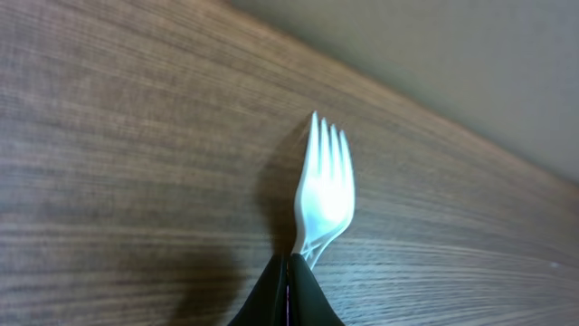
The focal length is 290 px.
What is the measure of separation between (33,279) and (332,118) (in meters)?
0.128

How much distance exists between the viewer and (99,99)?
0.303 ft

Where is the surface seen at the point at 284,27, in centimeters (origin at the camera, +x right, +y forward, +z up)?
(-0.3, 15.0, 7.0)

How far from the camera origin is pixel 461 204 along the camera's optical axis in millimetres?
205

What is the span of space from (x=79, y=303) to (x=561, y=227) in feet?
1.401

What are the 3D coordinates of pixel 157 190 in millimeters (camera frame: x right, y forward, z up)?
(-43, 95, -9)

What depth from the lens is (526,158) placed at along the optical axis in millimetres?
307

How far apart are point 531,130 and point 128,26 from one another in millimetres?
317

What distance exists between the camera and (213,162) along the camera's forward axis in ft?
0.356

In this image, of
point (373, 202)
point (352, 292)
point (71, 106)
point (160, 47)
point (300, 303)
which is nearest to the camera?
point (300, 303)

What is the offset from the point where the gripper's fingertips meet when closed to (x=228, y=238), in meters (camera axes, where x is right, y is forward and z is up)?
(-0.021, 0.009, 0.007)

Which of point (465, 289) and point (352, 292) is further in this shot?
point (465, 289)

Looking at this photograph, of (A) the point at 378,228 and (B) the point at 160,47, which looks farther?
(A) the point at 378,228

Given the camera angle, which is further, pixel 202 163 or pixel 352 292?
pixel 352 292

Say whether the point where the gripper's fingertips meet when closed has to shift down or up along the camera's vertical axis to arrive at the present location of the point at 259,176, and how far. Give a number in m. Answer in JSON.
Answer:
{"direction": "up", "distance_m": 0.029}

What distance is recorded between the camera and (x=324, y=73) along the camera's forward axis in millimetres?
157

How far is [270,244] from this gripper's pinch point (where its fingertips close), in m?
0.019

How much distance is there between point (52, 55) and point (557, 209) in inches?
17.74

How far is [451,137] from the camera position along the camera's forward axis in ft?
0.729

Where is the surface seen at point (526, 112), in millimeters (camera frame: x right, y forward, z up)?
(188, 231, 40)

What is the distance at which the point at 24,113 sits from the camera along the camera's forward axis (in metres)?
0.081

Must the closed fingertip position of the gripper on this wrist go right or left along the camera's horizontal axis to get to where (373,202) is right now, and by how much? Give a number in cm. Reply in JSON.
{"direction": "right", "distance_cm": 4.4}

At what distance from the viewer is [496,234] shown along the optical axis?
224 millimetres

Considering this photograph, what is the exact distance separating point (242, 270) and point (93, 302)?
0.145 feet

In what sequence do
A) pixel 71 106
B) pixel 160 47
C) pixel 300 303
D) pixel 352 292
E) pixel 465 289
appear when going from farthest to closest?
1. pixel 465 289
2. pixel 352 292
3. pixel 160 47
4. pixel 71 106
5. pixel 300 303

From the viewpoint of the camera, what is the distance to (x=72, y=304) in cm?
7.6
